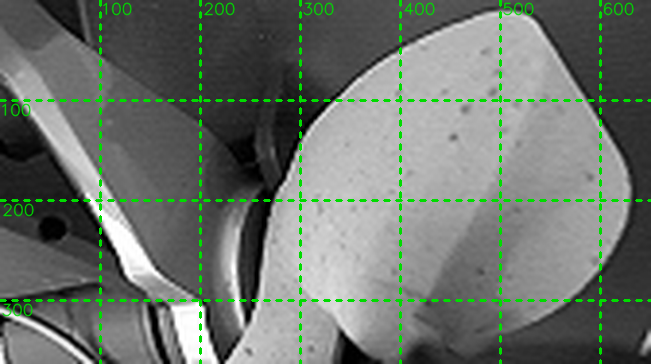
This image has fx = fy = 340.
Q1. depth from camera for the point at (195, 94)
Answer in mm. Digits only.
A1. 268

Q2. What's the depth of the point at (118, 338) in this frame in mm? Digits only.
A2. 152

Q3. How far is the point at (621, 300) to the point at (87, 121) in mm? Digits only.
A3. 245

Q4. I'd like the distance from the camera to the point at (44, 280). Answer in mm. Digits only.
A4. 130

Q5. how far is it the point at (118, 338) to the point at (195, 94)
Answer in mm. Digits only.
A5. 183

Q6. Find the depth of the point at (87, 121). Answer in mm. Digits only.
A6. 111

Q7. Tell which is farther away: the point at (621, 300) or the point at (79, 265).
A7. point at (621, 300)

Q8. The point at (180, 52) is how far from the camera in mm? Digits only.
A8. 271

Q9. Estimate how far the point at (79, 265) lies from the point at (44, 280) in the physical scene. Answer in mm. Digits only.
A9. 32

